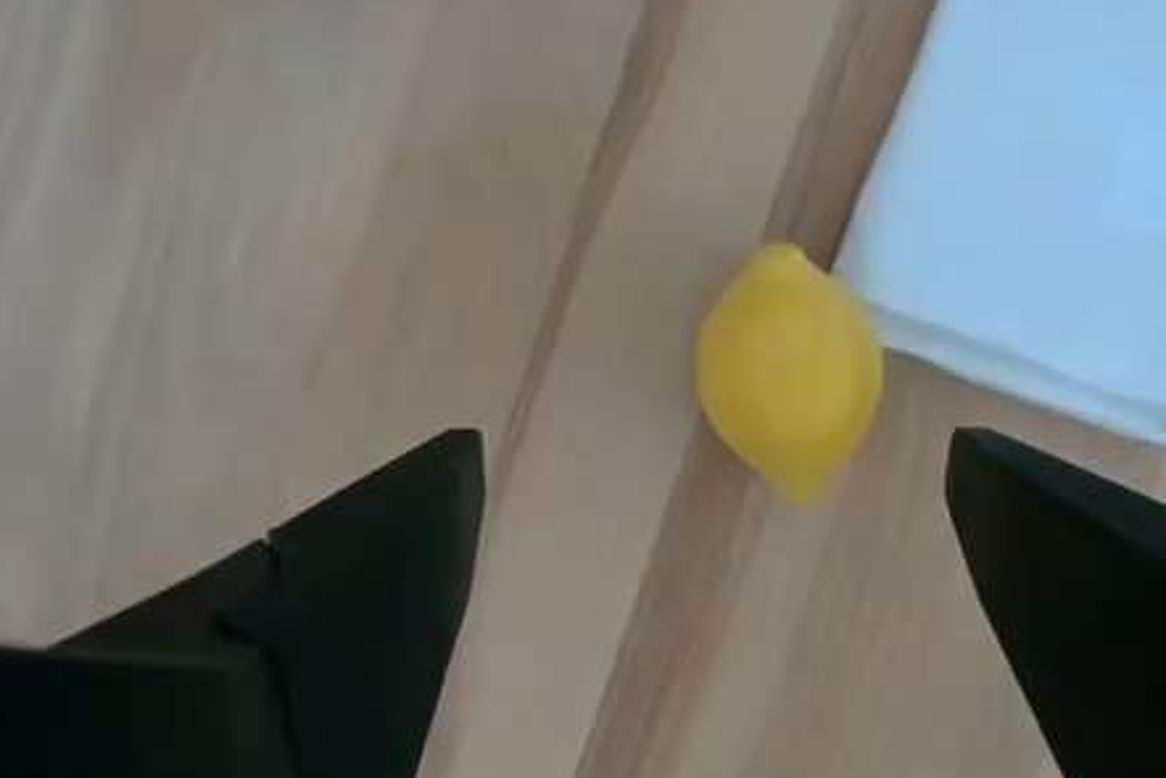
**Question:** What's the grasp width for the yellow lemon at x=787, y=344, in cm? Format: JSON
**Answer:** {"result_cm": 4.4}

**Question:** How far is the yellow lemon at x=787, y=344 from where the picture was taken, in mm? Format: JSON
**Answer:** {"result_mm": 190}

